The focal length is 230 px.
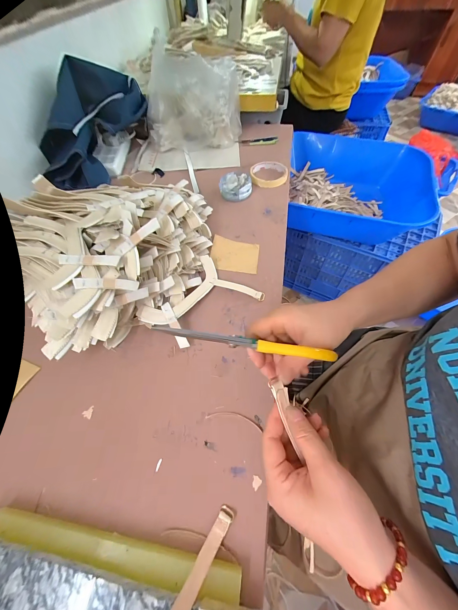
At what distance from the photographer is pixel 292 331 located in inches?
9.85

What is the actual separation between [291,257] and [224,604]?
1055mm

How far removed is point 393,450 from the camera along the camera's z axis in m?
0.23

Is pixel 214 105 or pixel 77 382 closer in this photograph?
pixel 77 382

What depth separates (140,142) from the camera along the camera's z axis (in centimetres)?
65.9

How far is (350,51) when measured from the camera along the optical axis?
807mm

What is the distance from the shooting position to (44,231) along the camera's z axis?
306 millimetres

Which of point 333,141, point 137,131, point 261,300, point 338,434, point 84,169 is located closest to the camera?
point 338,434

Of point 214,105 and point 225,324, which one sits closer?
point 225,324

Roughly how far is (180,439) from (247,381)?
0.11 m

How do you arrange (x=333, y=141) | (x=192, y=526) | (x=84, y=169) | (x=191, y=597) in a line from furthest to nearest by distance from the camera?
(x=333, y=141)
(x=84, y=169)
(x=192, y=526)
(x=191, y=597)

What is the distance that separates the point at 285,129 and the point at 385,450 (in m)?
0.82

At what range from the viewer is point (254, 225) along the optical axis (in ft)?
1.60

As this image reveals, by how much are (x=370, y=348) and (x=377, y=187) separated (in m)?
0.94

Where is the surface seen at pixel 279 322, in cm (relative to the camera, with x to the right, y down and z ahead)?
(5.5, 1.8, 25.1)

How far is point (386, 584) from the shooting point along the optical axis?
6.02 inches

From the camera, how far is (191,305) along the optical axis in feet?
1.20

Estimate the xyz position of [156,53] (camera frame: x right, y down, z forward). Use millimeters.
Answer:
(-169, -586, 542)

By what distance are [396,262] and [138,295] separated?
0.35 m

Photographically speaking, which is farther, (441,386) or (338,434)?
(338,434)

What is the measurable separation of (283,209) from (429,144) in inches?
81.09

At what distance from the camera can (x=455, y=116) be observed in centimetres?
185.5

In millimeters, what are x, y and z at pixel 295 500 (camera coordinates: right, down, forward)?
(52, 153, 183)
